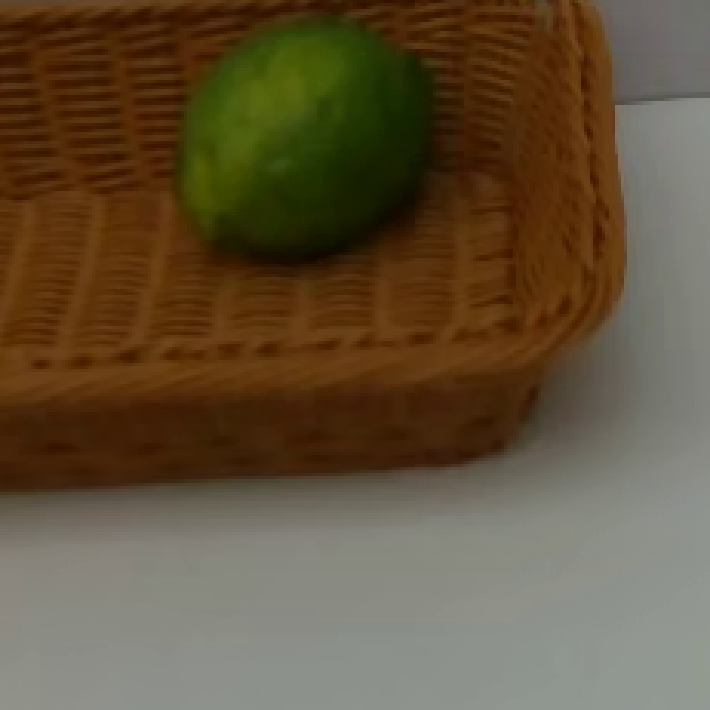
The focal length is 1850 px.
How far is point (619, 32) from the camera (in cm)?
66.4
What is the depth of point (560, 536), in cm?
52.2
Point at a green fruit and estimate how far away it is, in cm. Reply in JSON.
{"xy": [305, 149], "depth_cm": 57.4}
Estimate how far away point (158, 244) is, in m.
0.626
